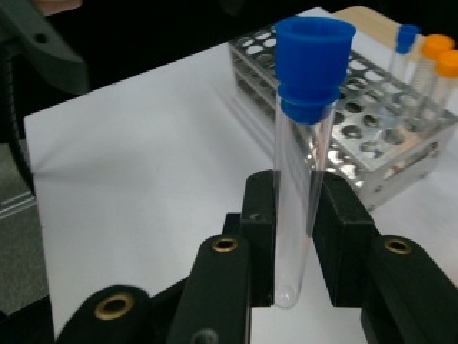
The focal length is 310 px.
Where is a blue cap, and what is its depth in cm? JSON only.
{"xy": [325, 56], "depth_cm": 5.5}
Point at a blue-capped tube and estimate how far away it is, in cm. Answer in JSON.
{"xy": [298, 149], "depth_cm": 6.8}
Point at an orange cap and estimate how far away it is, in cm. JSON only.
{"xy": [454, 59], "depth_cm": 22.3}
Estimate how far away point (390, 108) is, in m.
0.274
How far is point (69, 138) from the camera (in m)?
0.399
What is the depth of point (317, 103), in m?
0.061
